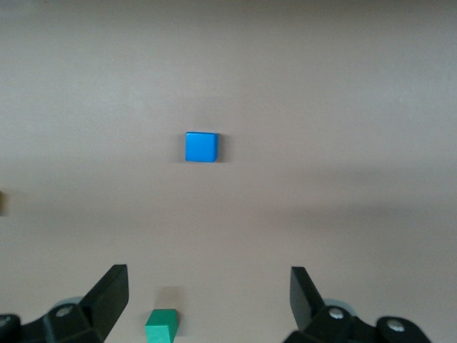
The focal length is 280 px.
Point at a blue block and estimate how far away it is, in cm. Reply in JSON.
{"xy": [202, 144], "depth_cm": 46.0}
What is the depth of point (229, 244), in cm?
53.9
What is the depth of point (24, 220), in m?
0.56
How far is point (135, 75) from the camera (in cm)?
49.9
